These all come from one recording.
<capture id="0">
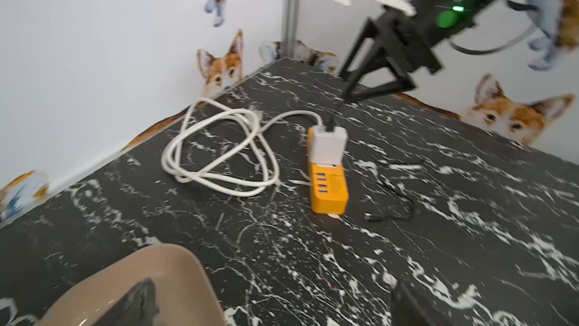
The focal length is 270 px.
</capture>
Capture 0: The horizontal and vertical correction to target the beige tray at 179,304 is 9.0 centimeters to the left and 16.0 centimeters down.
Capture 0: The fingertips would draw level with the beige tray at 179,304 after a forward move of 10.5 centimeters.
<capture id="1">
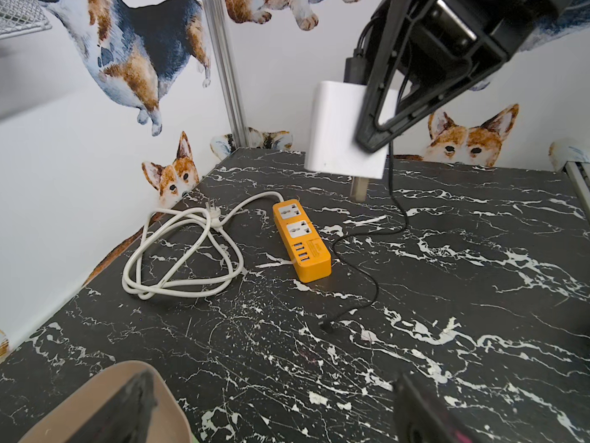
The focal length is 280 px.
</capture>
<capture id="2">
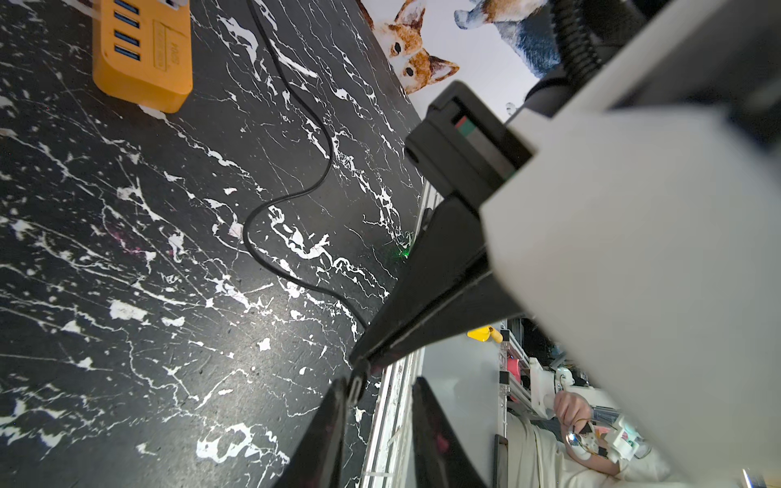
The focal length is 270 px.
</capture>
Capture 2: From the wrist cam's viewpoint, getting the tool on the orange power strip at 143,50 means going up.
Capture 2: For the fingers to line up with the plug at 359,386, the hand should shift 1.0 centimeters to the left.
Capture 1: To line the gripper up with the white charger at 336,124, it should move 3.7 centimeters to the right and 6.3 centimeters up.
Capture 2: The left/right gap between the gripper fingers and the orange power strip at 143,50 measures 16.1 centimeters to the left.
